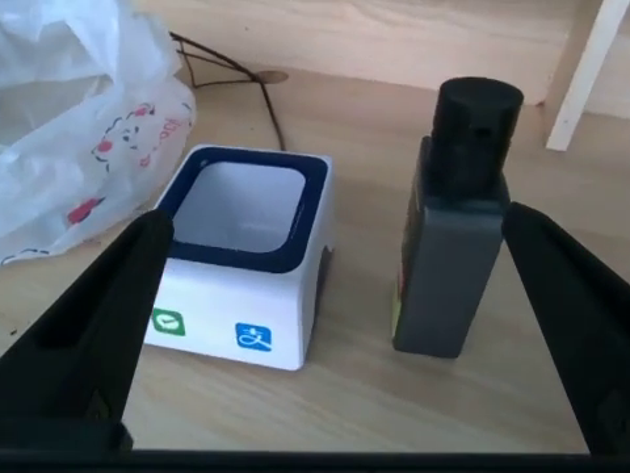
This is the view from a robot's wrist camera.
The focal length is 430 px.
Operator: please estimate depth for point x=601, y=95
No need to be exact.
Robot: About 18 in from the camera.
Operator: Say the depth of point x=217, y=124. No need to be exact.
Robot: Depth: 18 in.
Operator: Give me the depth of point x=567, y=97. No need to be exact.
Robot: The camera is 16 in from point x=567, y=97.
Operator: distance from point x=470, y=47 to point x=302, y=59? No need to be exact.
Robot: ~9 in
